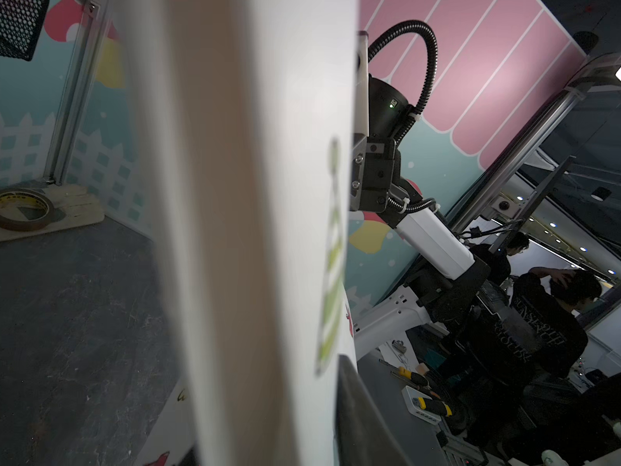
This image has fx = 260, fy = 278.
camera range to the tape roll @ x=21, y=210 = 49 centimetres
estimated depth of the spot at x=95, y=133 = 63 centimetres
the spot at x=59, y=237 camera depth = 51 centimetres
